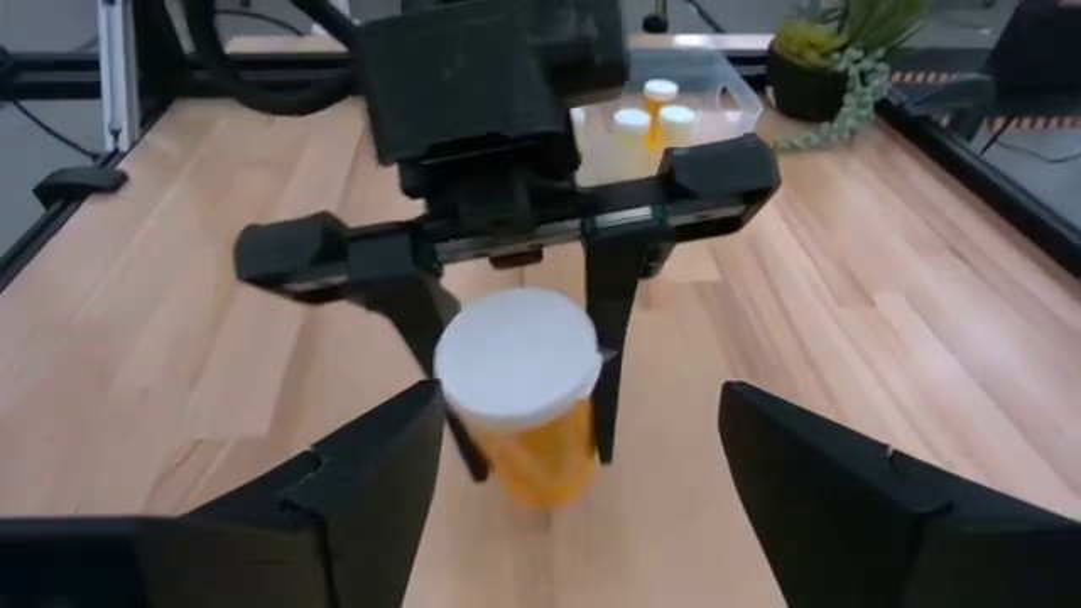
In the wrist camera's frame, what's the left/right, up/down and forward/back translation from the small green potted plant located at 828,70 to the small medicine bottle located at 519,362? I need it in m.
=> left 0.278 m, down 0.239 m and back 0.354 m
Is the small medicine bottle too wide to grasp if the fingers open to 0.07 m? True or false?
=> false
